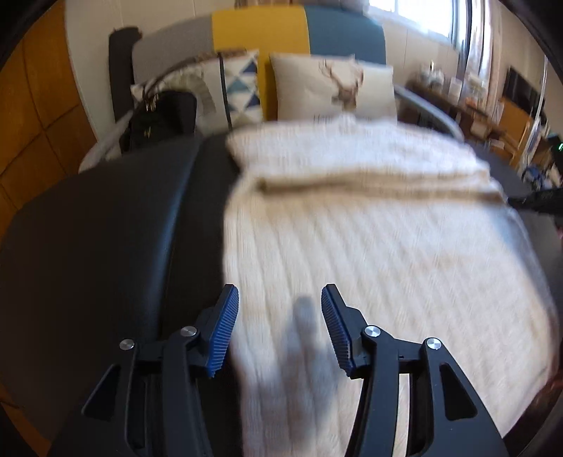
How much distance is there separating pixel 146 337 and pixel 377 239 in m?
0.22

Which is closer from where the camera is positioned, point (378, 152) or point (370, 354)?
point (370, 354)

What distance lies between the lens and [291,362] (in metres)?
0.12

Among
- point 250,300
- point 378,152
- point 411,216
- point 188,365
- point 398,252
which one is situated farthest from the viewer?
point 378,152

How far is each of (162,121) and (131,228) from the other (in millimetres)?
525

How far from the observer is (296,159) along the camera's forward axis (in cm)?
22.4

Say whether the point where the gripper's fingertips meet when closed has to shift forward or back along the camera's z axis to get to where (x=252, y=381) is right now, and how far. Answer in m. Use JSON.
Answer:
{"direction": "back", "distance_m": 0.020}

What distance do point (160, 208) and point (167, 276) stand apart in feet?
0.33

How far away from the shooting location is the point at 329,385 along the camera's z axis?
109 millimetres

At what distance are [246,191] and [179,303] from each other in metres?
0.12

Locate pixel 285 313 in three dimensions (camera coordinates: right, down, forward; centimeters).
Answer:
(0.5, 5.3, 14.1)

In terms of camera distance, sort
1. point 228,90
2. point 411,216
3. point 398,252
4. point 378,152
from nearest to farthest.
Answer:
point 398,252 → point 411,216 → point 378,152 → point 228,90

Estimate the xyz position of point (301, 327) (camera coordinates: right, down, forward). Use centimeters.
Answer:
(1.6, 6.1, 13.5)

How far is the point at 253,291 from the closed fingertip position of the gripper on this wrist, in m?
0.03

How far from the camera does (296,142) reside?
0.831 feet

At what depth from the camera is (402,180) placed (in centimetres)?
21.7

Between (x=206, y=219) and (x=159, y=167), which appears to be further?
(x=159, y=167)

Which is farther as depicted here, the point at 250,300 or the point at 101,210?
the point at 101,210

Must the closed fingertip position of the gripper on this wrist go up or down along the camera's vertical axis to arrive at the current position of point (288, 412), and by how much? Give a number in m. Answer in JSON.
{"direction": "down", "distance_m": 0.072}

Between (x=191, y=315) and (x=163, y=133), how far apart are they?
0.64 m

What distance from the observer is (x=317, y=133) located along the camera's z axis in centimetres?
28.2

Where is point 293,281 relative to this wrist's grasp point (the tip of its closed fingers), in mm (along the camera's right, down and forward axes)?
(12, -1, 26)

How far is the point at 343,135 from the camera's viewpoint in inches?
11.11

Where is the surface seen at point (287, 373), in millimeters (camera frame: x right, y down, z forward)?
(6, 86, 115)

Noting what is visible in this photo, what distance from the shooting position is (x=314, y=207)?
0.21m

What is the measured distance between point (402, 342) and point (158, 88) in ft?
2.96

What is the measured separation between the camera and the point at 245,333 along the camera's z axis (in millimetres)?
130
